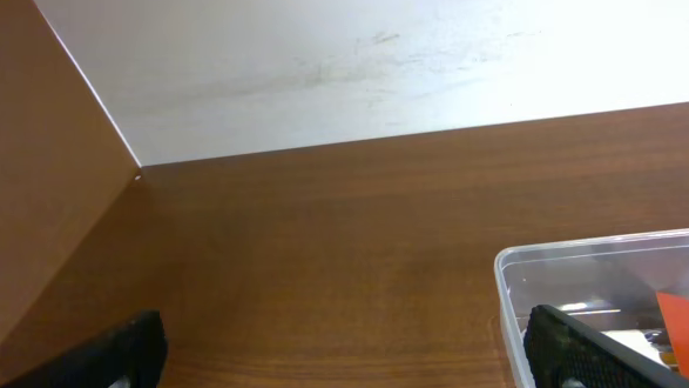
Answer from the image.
depth of pixel 592,213 45.6cm.
Tell me how far it is between pixel 310,206 and pixel 481,120. 32.0cm.
I need to know which is nearer the camera, pixel 463,252 or pixel 481,120. Pixel 463,252.
what depth is pixel 116,131 at 73.1cm.
What's the additional depth of pixel 195,233 compared with pixel 430,269? 14.4cm.
How far does the camera sit from pixel 310,206? 58.0cm.
